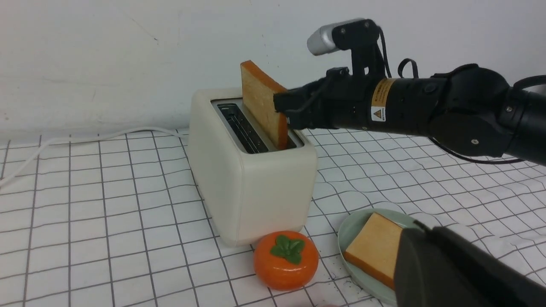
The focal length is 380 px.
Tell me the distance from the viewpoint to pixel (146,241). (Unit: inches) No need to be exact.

I'd estimate 22 in.

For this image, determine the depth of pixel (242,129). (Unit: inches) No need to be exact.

Depth: 21 in.

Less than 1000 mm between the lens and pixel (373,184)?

Yes.

